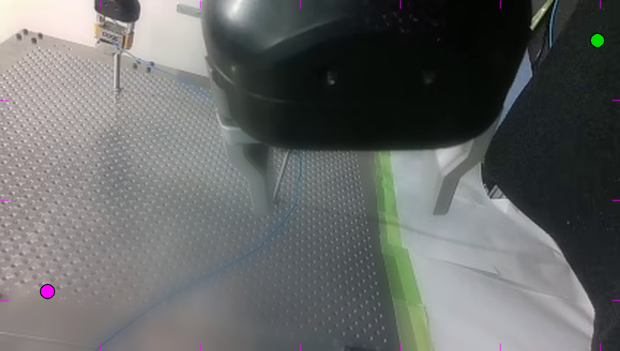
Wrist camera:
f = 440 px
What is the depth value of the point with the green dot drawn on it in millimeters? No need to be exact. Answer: 873
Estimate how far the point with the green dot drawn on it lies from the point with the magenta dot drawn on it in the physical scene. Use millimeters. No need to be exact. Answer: 1024
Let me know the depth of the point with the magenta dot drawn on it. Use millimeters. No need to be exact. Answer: 528
